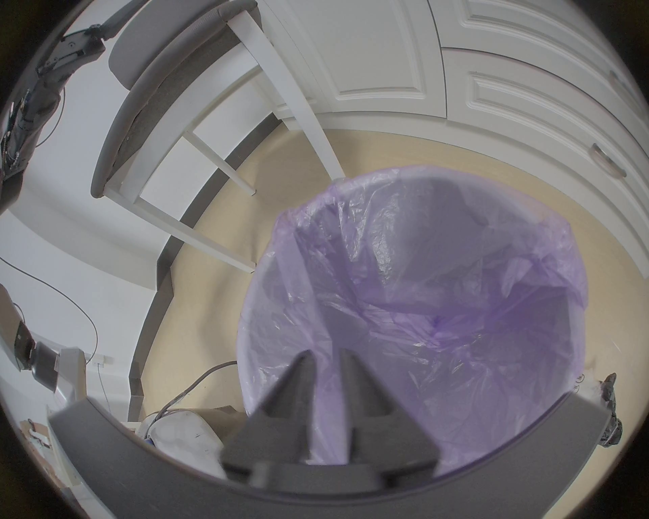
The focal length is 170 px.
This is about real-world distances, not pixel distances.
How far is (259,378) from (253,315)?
0.047m

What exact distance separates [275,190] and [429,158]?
1.685 ft

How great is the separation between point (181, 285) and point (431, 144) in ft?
3.760

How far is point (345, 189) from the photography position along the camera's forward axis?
0.115 meters

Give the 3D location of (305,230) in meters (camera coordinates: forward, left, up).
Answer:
(0.128, 0.014, 0.022)

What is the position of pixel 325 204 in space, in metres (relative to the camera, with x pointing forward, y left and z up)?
(0.125, -0.001, 0.040)

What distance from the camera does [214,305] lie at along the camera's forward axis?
53.2cm

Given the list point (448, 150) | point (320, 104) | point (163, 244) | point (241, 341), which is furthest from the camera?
point (163, 244)

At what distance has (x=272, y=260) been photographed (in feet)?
0.436

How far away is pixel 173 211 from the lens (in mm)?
776

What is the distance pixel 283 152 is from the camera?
72.4 cm

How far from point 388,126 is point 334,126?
0.246m

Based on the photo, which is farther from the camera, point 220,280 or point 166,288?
point 166,288

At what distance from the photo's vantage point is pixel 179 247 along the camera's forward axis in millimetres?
871

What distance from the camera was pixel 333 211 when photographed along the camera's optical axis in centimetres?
12.4

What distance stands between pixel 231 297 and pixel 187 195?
29.04 inches

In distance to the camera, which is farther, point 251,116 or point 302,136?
point 251,116

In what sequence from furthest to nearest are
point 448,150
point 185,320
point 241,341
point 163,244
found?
1. point 163,244
2. point 185,320
3. point 448,150
4. point 241,341

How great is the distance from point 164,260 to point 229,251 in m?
0.829

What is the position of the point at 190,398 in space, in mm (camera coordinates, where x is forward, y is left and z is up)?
(432, 487, -506)

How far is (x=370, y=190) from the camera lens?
4.17 inches

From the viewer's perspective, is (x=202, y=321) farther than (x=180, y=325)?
No

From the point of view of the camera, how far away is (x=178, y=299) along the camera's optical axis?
0.684 meters
